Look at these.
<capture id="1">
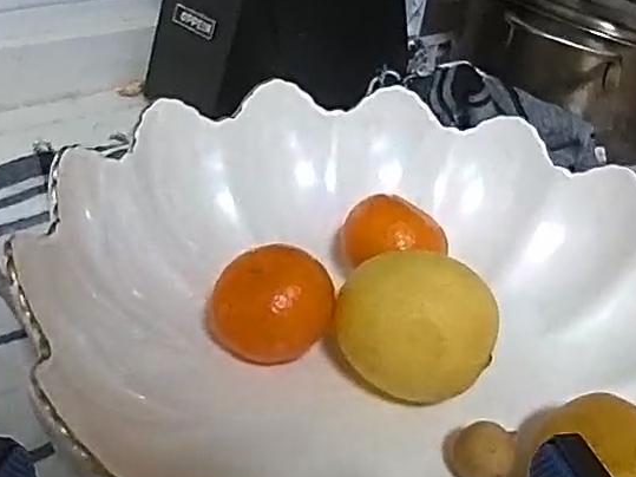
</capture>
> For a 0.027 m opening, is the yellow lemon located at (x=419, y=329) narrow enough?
no
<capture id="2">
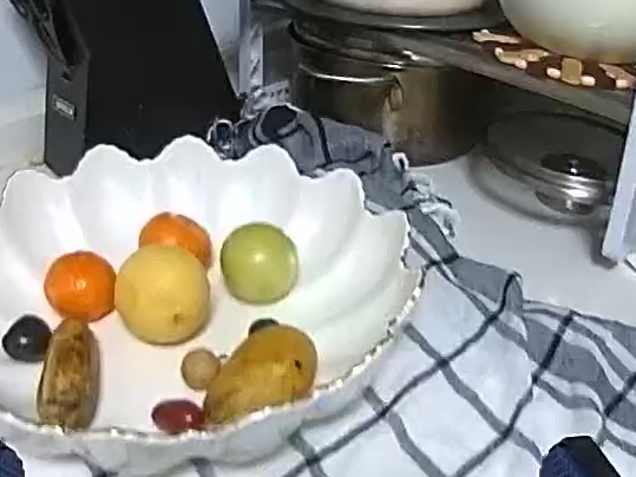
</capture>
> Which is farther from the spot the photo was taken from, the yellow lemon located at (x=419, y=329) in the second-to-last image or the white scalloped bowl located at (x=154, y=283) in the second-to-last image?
the white scalloped bowl
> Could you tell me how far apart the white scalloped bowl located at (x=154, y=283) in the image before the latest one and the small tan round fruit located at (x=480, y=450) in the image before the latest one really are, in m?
0.143 m
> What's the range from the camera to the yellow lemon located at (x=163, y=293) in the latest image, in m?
0.395 m
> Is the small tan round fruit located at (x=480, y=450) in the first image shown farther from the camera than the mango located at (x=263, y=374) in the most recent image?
no
